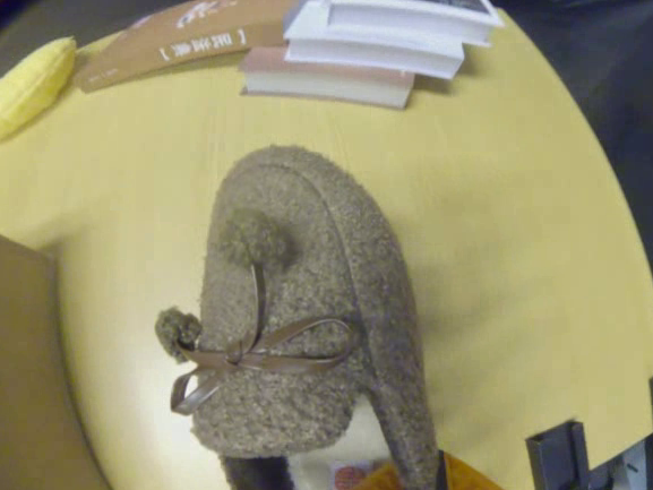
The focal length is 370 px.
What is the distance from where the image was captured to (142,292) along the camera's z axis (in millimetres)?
271

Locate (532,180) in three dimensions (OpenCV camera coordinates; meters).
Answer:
(0.202, -0.085, 0.335)

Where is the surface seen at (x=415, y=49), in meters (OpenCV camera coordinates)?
(0.063, -0.214, 0.296)

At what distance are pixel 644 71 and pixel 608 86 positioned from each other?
0.124 meters

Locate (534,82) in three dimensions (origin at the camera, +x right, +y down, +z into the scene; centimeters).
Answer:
(25.2, -27.5, 40.7)

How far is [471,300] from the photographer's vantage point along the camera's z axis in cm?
28.1

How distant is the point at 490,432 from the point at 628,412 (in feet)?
0.570

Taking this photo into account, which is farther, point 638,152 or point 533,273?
point 638,152

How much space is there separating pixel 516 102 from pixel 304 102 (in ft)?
0.811

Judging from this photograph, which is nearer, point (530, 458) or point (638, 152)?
point (530, 458)

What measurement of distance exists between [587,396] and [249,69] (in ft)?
1.593

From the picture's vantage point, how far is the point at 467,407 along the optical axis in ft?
0.805

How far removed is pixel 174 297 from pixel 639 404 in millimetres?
461

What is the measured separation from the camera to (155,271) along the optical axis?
27.8 centimetres

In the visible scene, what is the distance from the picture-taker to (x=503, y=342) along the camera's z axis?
0.878ft

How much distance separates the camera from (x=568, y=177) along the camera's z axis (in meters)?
0.344

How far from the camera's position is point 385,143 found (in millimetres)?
336

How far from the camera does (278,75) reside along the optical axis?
1.067 feet

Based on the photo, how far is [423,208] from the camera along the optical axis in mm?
311

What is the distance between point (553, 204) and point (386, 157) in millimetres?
178

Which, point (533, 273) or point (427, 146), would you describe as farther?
point (427, 146)

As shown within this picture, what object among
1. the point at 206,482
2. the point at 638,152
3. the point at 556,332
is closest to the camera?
the point at 206,482

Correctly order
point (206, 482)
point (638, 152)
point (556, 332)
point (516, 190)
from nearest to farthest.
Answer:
1. point (206, 482)
2. point (556, 332)
3. point (516, 190)
4. point (638, 152)
